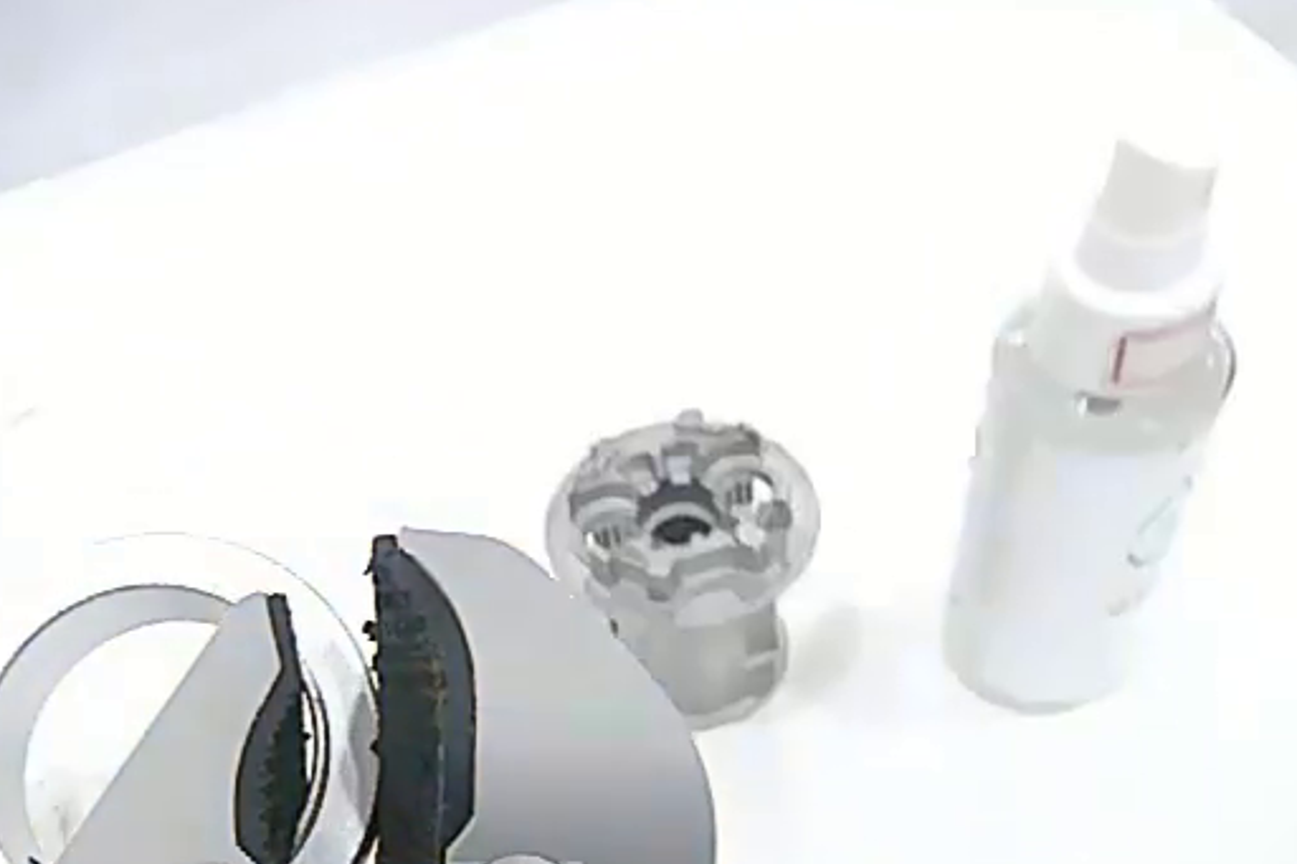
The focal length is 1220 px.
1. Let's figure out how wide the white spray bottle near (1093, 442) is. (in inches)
Looks like 1.5 inches.
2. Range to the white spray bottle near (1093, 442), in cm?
Looks like 20.8 centimeters.
